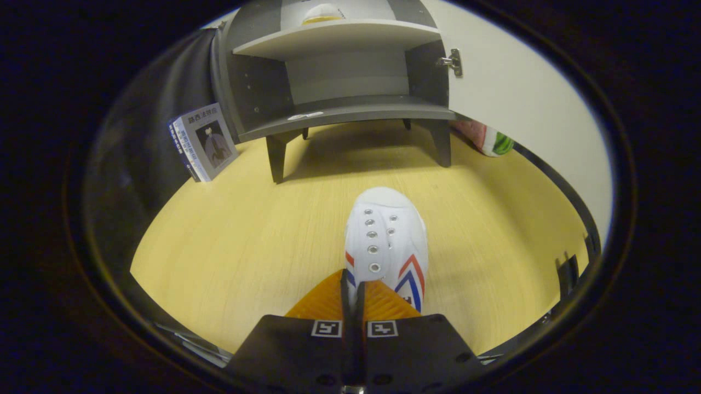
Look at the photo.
Q1. Identify whichever of the grey shoe cabinet at x=345, y=111 and the spot at pixel x=427, y=167 lies farther from the camera. Answer in a sentence.
A1. Of the grey shoe cabinet at x=345, y=111 and the spot at pixel x=427, y=167, the more distant from the viewpoint is the spot at pixel x=427, y=167.

Q2. Which one is closer up, the yellow wooden floor at x=246, y=241 or the spot at pixel x=425, y=323? Answer in a sentence.
A2. In the depth comparison of the yellow wooden floor at x=246, y=241 and the spot at pixel x=425, y=323, the closer one is the spot at pixel x=425, y=323.

Q3. The spot at pixel x=218, y=229 or the spot at pixel x=367, y=299, farther from camera? Answer in a sentence.
A3. Seen from the camera, of the spot at pixel x=218, y=229 and the spot at pixel x=367, y=299 the further one is the spot at pixel x=218, y=229.

Q4. Does the spot at pixel x=452, y=265 sit beyond the 83 mm mark from the camera? Yes or no?
A4. Yes

Q5. I want to know how far the spot at pixel x=308, y=193 is from the camera. Tell me briefly.
A5. The depth of the spot at pixel x=308, y=193 is 277 mm.

Q6. If I'm looking through this camera, how far away is the spot at pixel x=416, y=134? Answer in a sentence.
A6. The spot at pixel x=416, y=134 lies at roughly 412 mm from the camera.

